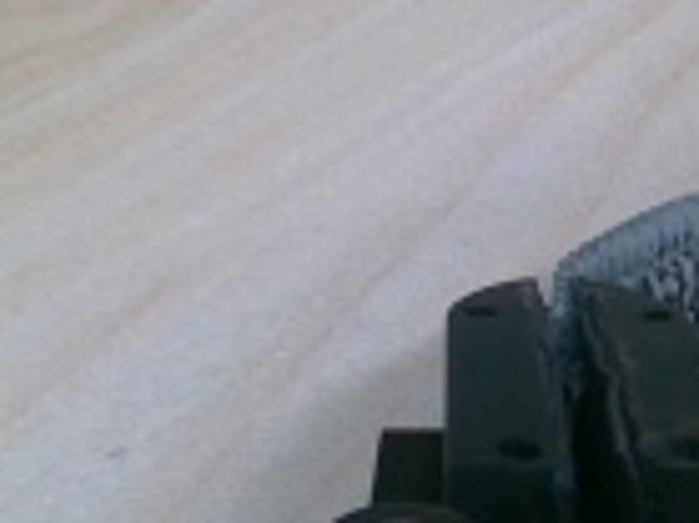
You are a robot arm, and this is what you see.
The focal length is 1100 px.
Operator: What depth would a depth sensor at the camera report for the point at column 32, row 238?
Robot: It's roughly 14.6 centimetres from the lens.
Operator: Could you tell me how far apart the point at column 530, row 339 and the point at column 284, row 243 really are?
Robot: ~5.2 centimetres
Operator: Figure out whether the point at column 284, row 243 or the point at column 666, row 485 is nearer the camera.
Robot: The closer one is the point at column 666, row 485.
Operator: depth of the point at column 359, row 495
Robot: I'd estimate 12.8 centimetres.
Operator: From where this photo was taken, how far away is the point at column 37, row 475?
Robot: It's about 13.1 centimetres away.
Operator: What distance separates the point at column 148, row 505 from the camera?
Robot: Looks like 12.9 centimetres.
